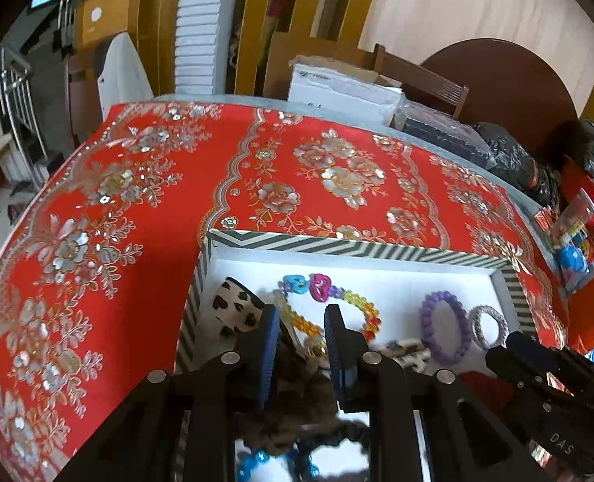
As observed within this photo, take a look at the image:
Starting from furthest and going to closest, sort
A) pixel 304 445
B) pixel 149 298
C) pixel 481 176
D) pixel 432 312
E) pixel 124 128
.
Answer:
pixel 481 176
pixel 124 128
pixel 432 312
pixel 149 298
pixel 304 445

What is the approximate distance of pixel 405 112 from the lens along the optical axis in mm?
479

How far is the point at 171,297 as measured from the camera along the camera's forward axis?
0.547ft

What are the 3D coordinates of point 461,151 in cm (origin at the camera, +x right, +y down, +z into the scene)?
(42.4, -23.7, 50.1)

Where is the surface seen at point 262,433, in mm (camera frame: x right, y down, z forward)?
(-20, 105, 103)

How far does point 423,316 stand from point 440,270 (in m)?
0.06

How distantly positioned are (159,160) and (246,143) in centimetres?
11.9

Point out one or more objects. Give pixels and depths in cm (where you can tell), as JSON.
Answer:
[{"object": "red floral tablecloth", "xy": [143, 204], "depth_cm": 21.7}, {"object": "multicolour bead bracelet", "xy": [366, 304]}, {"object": "grey braided ring", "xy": [488, 324]}, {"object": "purple bead bracelet", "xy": [442, 326]}]

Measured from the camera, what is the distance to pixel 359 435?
4.63 inches

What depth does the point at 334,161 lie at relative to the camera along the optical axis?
1.047 feet

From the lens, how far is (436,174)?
1.217 ft

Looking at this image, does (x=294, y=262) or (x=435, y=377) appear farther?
(x=294, y=262)

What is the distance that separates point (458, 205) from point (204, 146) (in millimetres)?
388

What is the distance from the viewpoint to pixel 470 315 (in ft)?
0.65

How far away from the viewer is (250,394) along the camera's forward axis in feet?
0.22

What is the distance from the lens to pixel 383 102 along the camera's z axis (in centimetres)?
47.6

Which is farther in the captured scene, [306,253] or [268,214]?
[268,214]

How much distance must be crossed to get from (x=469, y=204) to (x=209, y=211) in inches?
15.60
